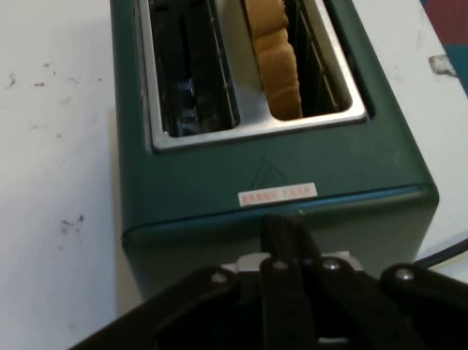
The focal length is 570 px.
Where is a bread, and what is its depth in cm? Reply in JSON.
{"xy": [267, 29], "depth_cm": 24.7}
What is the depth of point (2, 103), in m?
0.513
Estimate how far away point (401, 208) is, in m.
0.227
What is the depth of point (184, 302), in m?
0.126
